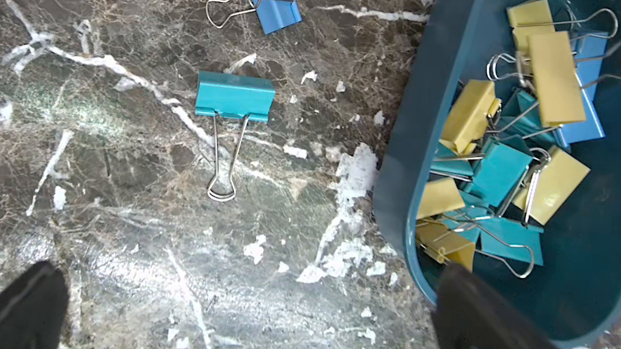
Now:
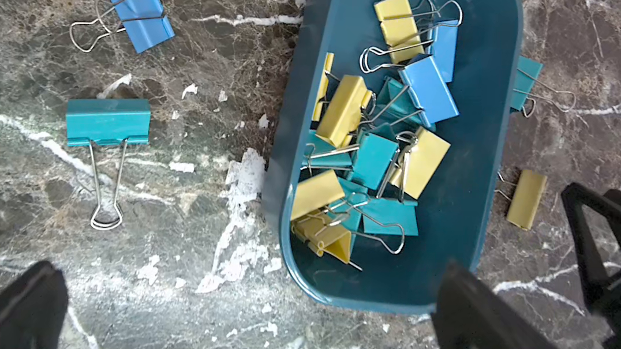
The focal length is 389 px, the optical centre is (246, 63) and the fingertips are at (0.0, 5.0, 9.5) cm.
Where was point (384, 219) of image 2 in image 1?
[508, 240]
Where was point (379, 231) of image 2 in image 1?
[500, 252]
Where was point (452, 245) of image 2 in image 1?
[584, 286]
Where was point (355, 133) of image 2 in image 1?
[480, 142]
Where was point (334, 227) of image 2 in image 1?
[456, 235]
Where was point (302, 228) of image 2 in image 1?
[418, 233]
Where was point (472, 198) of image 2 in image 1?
[615, 236]
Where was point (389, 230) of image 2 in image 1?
[513, 253]
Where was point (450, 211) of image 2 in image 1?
[584, 247]
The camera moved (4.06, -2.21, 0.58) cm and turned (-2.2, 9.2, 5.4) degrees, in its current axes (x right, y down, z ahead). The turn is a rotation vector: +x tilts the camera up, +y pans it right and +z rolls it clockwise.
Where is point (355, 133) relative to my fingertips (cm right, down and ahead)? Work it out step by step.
In image 1: (480, 142)
Lens distortion: small
Corrected for the turn = (480, 142) rotated by (2.2, -9.2, -5.4) degrees = (406, 103)
Parallax in x = 406 − 355 = 51 px
Pixels from centre = 406 − 246 = 160 px
Depth = (focal length × move right − pixels from centre × move ahead) ÷ parallax = (389 × 4.06 − 160 × 0.58) ÷ 51 = (1579.34 − 92.8) ÷ 51 = 1486.54 ÷ 51 = 29.1 cm
Right of the camera ≈ 8.2 cm
Down from the camera ≈ 4.9 cm
From the fingertips = (right, down, depth) − fingertips = (8.2, 4.9, 29.1) − (0.0, 5.0, 9.5) = (8.2, -0.1, 19.6) cm
Between the fingers? no
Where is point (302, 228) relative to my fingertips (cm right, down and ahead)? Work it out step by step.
In image 1: (418, 233)
Lens distortion: small
Corrected for the turn = (418, 233) rotated by (2.2, -9.2, -5.4) degrees = (359, 194)
Parallax in x = 359 − 302 = 57 px
Pixels from centre = 359 − 246 = 113 px
Depth = (focal length × move right − pixels from centre × move ahead) ÷ parallax = (389 × 4.06 − 113 × 0.58) ÷ 57 = (1579.34 − 65.54) ÷ 57 = 1513.8 ÷ 57 = 26.6 cm
Right of the camera ≈ 3.8 cm
Down from the camera ≈ 10.6 cm
From the fingertips = (right, down, depth) − fingertips = (3.8, 10.6, 26.6) − (0.0, 5.0, 9.5) = (3.8, 5.6, 17.1) cm
Between the fingers? no
